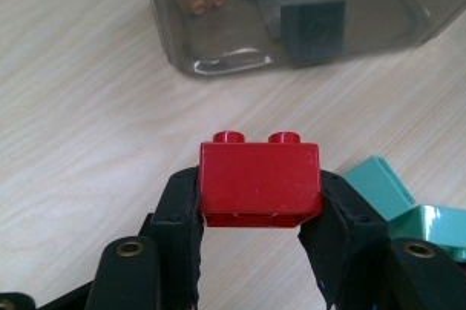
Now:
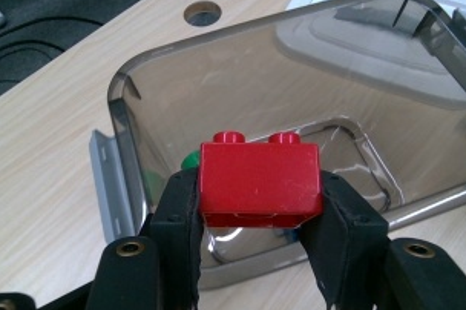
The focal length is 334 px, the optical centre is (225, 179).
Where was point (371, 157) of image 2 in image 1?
out of view
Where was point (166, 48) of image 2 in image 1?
out of view
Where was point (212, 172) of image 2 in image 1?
moved
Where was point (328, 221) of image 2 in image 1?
on the gripper
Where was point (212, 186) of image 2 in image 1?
moved
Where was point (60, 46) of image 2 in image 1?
out of view
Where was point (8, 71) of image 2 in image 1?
out of view
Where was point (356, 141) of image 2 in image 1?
out of view
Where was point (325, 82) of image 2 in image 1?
out of view
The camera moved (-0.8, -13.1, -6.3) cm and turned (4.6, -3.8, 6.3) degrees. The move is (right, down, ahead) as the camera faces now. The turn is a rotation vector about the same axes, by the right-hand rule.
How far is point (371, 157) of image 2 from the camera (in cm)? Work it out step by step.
Match in image 1: out of view, so can't triangulate
Depth by eye ≈ 32.8 cm
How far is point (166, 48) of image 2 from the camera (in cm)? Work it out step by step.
Match in image 1: out of view, so can't triangulate
Depth by eye ≈ 22.8 cm
